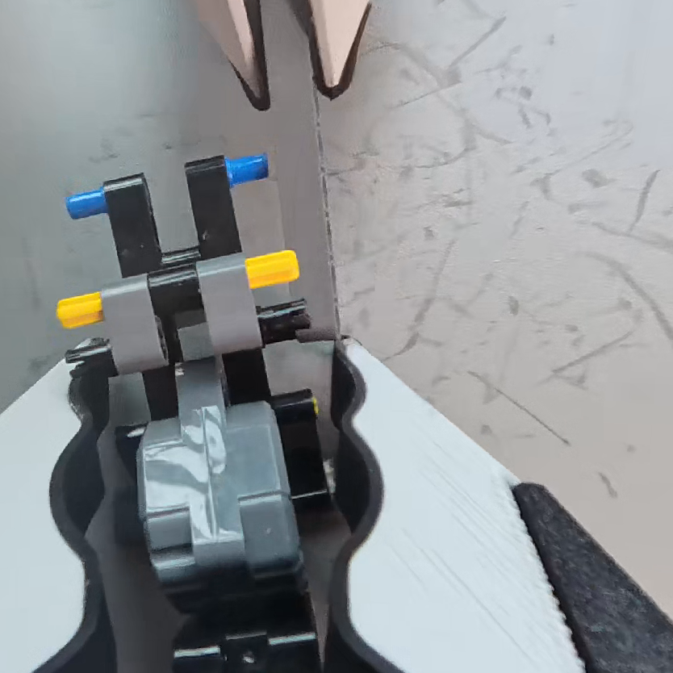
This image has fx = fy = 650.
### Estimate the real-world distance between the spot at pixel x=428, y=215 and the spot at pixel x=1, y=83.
119 mm

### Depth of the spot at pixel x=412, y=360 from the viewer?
159 mm

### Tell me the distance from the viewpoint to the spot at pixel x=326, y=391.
154 mm

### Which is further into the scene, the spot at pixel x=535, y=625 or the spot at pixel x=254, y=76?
the spot at pixel x=254, y=76

